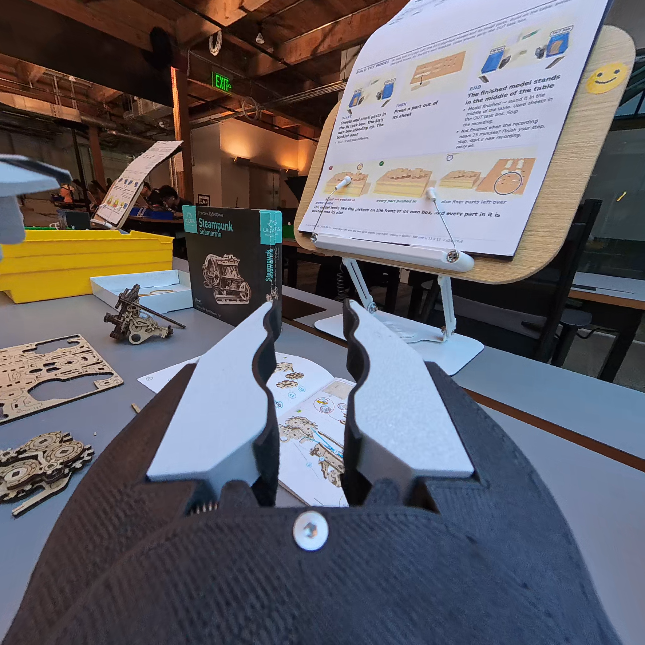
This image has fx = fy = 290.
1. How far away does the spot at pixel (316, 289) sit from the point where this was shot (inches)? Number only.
99
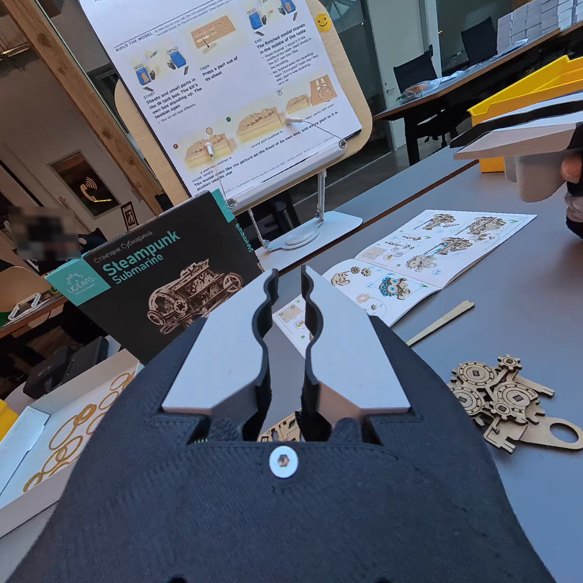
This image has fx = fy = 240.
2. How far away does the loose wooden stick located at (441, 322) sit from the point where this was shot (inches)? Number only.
8
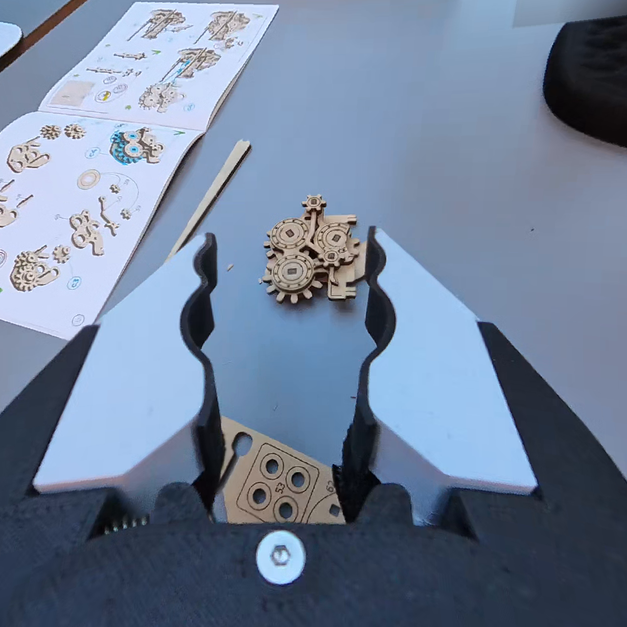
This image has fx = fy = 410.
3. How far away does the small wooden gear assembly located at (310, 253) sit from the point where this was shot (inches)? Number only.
8
